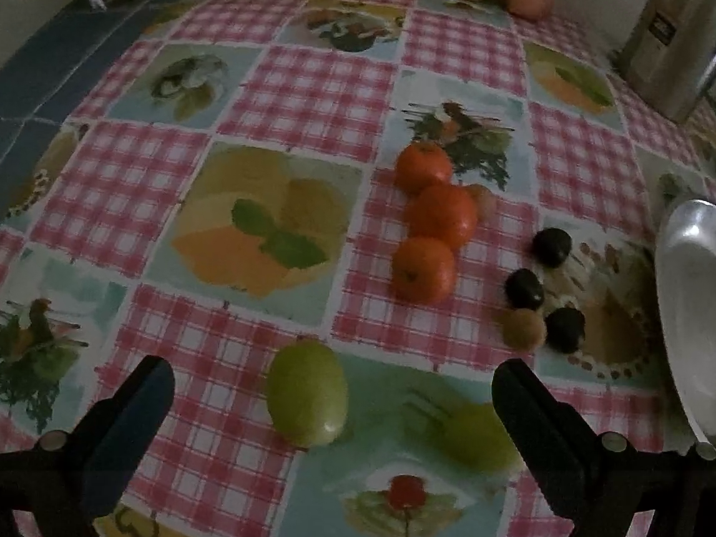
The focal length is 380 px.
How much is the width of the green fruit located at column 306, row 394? Just about 38 millimeters.
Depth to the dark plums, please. Roughly 201 millimeters from the viewpoint.
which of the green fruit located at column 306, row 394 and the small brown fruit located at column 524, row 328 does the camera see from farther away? The small brown fruit.
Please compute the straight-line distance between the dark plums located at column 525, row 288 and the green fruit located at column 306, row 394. roughly 136 millimeters
